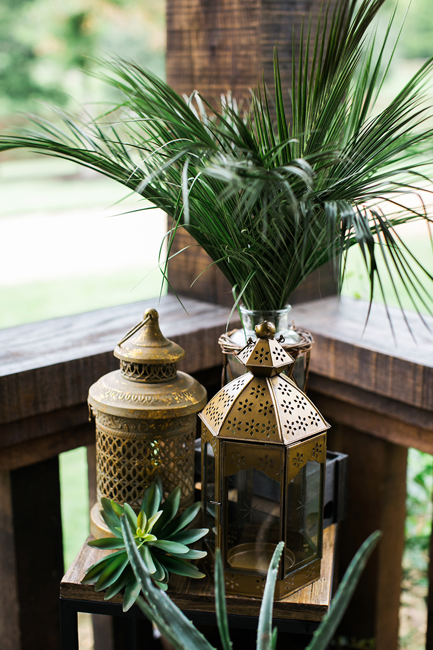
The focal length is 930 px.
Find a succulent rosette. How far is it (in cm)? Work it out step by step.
Location: (149, 542)
Endpoints: (94, 587), (200, 503)
Size in pixels = √((200 − 94)² + (587 − 503)²) = 135 px
Real size ≈ 14.1 cm
Distance = focal length × real size ÷ size in pixels = 930 × 14.1 ÷ 135 = 97.1 cm
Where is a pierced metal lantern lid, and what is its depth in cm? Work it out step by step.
Location: (263, 399)
Endpoints: (256, 326), (268, 442)
Size in pixels = √((268 − 256)² + (442 − 326)²) = 117 px
Real size ≈ 12.0 cm
Distance = focal length × real size ÷ size in pixels = 930 × 12.0 ÷ 117 = 95.4 cm
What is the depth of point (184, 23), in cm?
135.9
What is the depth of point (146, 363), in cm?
101.9
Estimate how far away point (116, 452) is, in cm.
102.9
